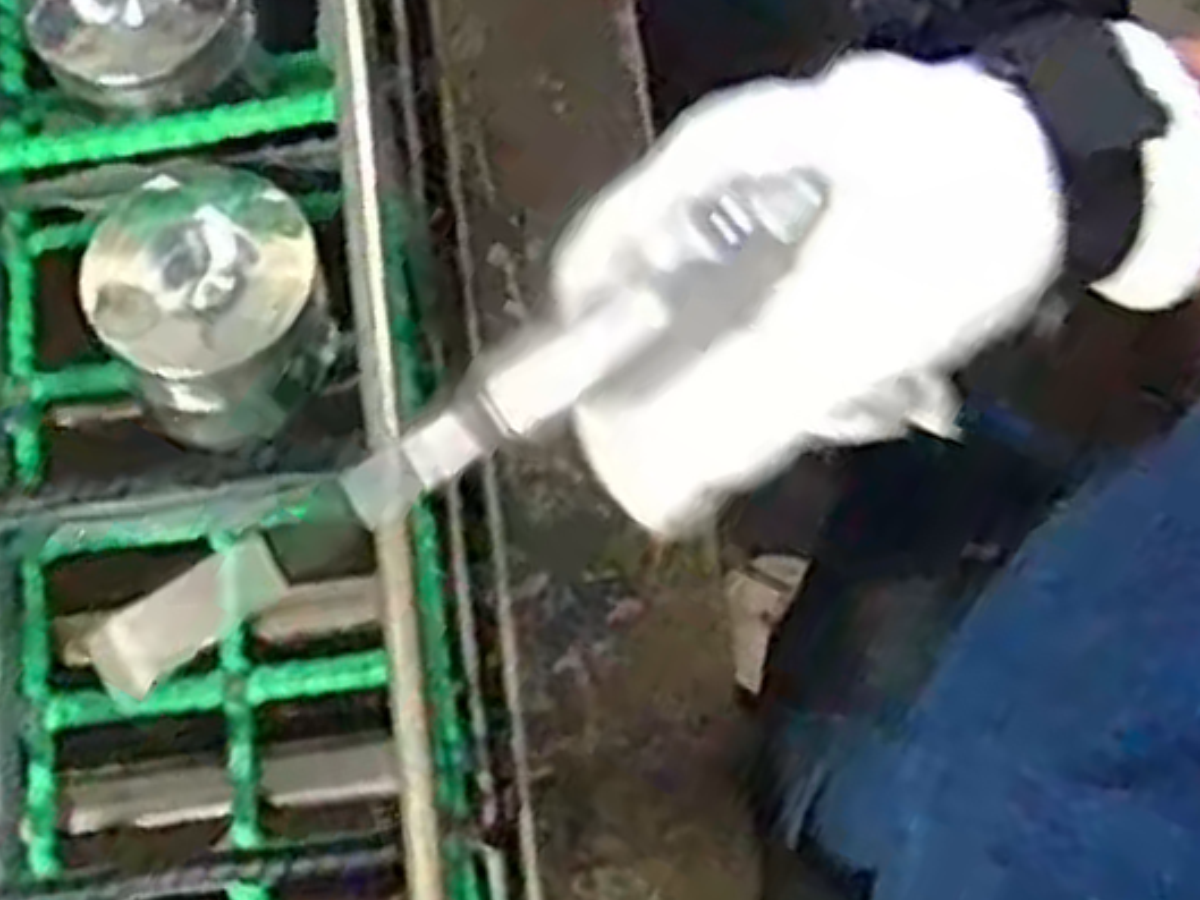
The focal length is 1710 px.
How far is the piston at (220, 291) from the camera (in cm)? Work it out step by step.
Edge pixels: (208, 166), (208, 451)
Real size: about 11.3 cm
Apparent size = 451 - 166 = 285 px
Depth = focal length * real size / apparent size = 1710 * 11.3 / 285 = 67.8 cm
